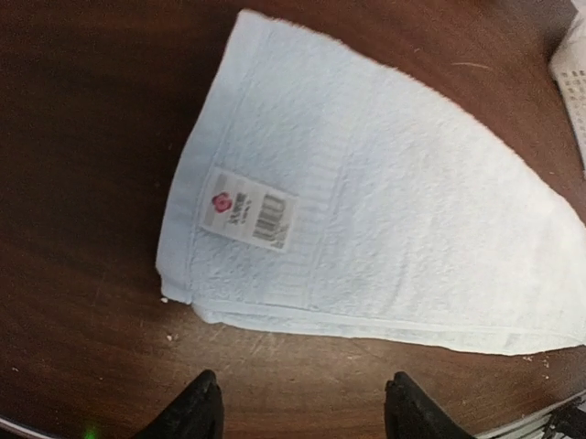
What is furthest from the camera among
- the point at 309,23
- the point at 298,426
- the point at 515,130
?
the point at 515,130

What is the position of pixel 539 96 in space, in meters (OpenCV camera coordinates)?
(0.259, -0.144, 0.243)

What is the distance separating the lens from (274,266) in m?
0.160

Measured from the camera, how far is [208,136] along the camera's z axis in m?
0.139

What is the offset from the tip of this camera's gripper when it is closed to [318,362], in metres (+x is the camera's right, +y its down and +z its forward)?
(0.010, 0.033, 0.091)

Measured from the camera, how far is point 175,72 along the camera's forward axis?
138 mm

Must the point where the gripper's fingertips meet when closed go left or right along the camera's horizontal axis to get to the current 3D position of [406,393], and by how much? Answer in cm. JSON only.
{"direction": "right", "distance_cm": 2.9}

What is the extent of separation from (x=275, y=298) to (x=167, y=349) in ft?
0.226

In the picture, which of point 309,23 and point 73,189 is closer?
point 73,189

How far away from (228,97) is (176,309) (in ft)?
0.370

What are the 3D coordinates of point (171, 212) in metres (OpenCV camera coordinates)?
(-0.062, -0.008, 0.139)

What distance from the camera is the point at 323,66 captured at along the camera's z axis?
0.491ft

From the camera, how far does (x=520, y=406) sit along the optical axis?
1.001 ft

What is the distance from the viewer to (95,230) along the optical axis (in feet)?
0.440

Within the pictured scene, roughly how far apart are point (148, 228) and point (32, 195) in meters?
0.071

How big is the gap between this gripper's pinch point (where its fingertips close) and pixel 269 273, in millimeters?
75

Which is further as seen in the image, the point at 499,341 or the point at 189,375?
the point at 499,341

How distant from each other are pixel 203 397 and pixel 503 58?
0.335 meters

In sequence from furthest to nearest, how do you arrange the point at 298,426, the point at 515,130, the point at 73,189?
the point at 515,130
the point at 298,426
the point at 73,189

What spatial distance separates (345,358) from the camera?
0.191 m

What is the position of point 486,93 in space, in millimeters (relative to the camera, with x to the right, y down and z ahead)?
(158, -114, 211)

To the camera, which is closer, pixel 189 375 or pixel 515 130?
pixel 189 375

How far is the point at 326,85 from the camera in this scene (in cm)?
15.3

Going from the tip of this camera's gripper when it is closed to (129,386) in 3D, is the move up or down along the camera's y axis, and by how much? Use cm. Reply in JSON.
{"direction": "down", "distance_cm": 4.0}

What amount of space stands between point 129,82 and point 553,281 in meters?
0.435

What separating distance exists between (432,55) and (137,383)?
295 millimetres

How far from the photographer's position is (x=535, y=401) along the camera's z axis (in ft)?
1.065
